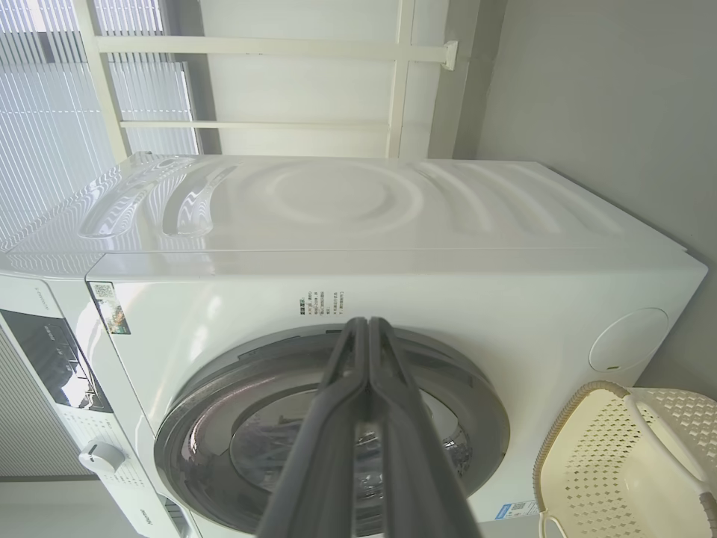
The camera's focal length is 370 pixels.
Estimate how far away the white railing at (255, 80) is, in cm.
106.9
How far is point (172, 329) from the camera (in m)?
0.401
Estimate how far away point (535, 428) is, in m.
0.563
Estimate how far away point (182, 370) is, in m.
0.436
